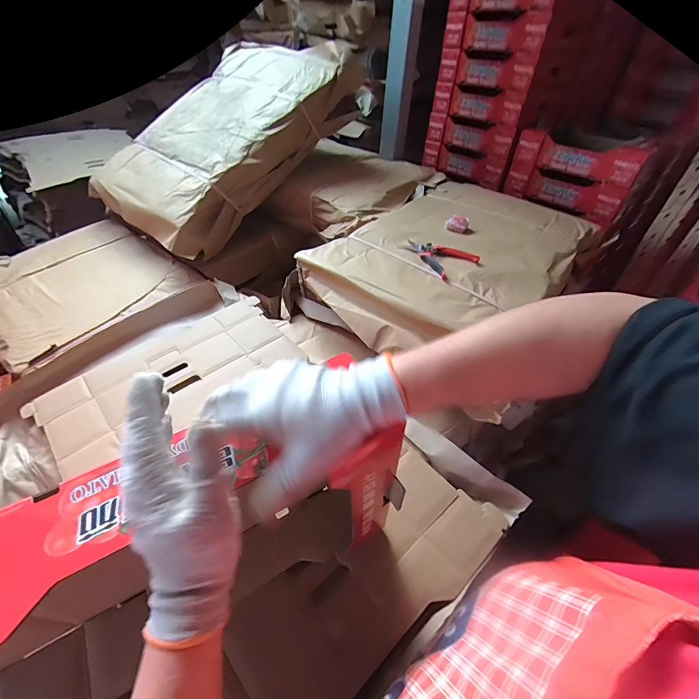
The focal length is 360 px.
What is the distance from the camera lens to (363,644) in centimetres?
44.1

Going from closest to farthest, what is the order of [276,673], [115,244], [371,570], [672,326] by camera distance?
1. [672,326]
2. [276,673]
3. [371,570]
4. [115,244]

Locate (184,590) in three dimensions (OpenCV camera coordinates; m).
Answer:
(-0.098, 0.143, 0.206)

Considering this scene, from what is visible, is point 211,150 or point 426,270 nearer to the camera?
point 426,270

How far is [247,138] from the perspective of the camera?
1.03 m

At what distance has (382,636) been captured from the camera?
44.7 cm

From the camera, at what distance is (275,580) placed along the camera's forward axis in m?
0.47

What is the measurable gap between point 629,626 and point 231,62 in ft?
5.39

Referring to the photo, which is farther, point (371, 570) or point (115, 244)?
point (115, 244)

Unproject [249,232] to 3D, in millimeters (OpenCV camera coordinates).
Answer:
(-319, -370, 1129)

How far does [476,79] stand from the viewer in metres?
1.24

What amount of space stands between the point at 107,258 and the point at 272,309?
533 millimetres

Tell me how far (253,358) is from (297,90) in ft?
2.89

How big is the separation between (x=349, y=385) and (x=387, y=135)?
1332 mm

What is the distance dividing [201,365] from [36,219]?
159.1cm

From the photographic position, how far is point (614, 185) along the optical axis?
1.08 metres

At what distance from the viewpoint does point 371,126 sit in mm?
1543

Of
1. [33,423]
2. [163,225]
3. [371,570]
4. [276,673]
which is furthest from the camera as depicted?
[163,225]

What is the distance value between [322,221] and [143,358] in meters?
0.64

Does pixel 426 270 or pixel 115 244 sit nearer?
pixel 426 270

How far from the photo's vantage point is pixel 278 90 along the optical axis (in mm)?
1117

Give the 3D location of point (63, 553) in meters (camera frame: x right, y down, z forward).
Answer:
(-0.202, 0.144, 0.243)

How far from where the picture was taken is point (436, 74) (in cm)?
133.4
